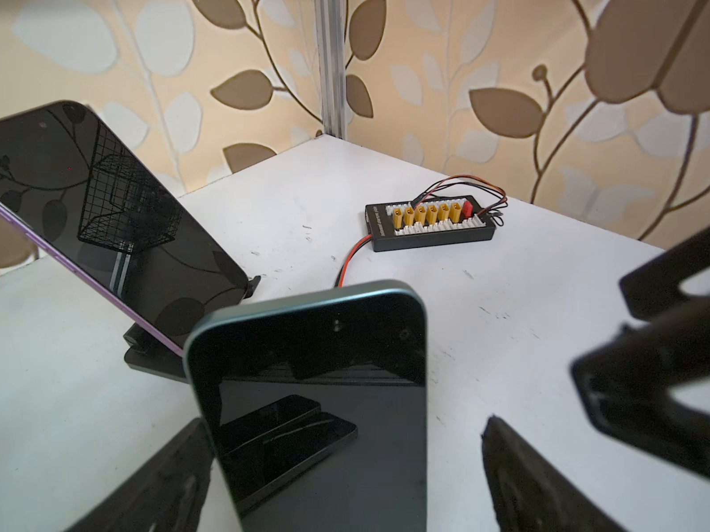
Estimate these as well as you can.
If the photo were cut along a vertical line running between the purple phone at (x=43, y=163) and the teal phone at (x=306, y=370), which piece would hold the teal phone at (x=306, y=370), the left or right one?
right
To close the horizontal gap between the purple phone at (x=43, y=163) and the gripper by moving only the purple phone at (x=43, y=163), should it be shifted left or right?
right
